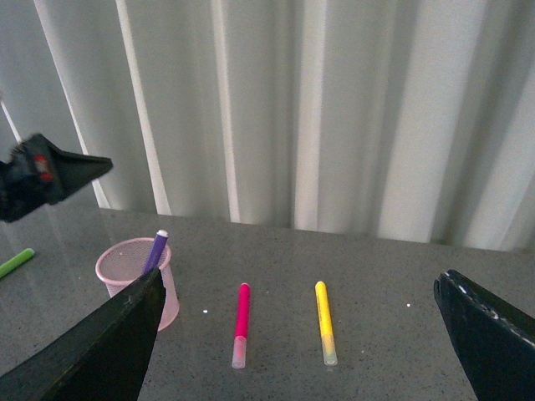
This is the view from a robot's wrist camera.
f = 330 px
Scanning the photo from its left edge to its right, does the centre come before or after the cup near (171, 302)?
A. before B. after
B
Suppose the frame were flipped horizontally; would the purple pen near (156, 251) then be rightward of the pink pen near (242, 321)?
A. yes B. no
A
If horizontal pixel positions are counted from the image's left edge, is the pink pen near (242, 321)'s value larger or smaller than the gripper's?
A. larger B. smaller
B
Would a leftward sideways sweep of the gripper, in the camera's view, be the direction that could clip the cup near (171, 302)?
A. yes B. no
A
